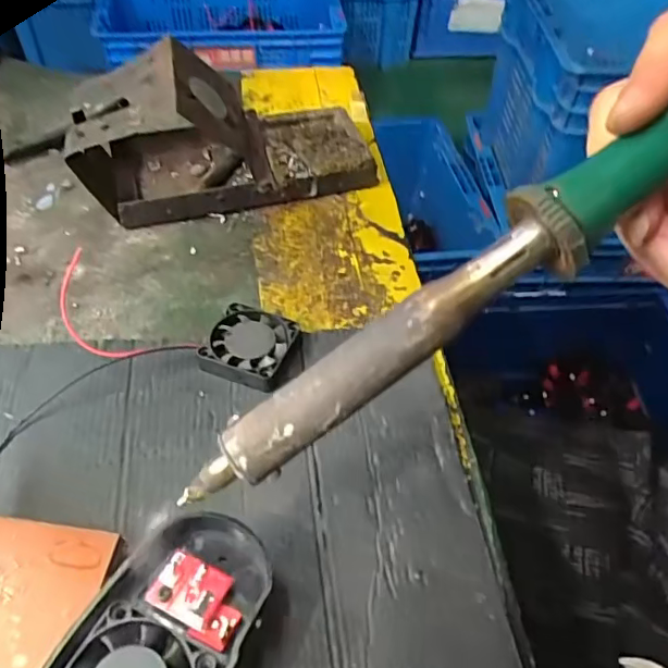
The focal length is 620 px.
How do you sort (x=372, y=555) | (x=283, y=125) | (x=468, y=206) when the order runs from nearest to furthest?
(x=372, y=555) → (x=283, y=125) → (x=468, y=206)

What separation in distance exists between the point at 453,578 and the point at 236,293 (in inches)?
7.27

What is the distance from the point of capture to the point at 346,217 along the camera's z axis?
0.383 meters

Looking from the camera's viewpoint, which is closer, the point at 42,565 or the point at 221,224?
the point at 42,565

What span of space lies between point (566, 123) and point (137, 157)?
645 millimetres

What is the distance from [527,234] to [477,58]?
77.46 inches

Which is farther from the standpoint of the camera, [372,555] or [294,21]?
[294,21]

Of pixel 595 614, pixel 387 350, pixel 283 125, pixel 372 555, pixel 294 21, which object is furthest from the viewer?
pixel 294 21

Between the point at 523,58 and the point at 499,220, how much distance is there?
263 millimetres

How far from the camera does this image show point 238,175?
15.68 inches

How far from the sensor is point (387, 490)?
0.873ft

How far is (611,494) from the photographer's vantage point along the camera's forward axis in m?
0.395

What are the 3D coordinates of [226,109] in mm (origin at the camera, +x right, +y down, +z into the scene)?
(-62, -130, 358)

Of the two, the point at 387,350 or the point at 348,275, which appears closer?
the point at 387,350

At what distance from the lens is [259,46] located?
1426 mm

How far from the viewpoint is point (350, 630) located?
228mm

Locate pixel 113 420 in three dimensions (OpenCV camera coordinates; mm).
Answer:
(-101, 40, 283)

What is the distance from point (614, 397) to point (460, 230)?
1.304 feet

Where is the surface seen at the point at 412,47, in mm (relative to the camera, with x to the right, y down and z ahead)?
(250, -907, 1957)

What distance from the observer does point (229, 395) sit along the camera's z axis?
0.964ft

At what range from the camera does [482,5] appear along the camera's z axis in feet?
5.987

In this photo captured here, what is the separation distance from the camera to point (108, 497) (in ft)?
0.846

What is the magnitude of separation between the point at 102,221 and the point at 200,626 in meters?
0.257
